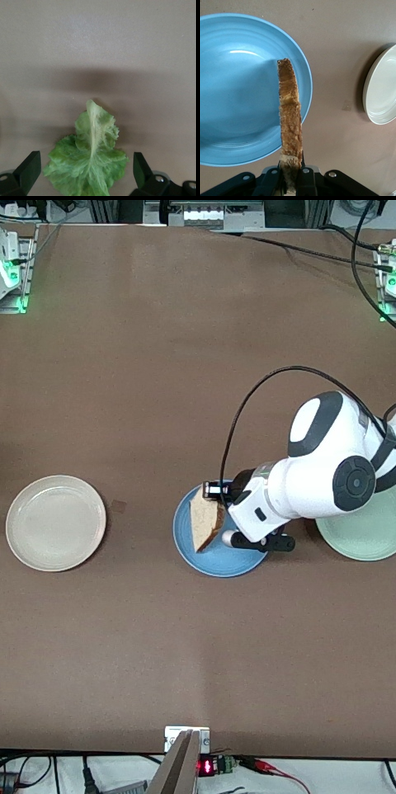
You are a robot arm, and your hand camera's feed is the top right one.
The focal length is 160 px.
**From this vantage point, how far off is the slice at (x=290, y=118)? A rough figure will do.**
11 cm

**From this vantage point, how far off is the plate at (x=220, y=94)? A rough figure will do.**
21 cm

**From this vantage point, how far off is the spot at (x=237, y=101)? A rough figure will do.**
22 cm

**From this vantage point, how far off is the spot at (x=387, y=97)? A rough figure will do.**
40 cm

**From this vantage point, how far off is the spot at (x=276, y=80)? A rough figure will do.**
24 cm

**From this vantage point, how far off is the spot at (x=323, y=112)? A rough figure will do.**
32 cm

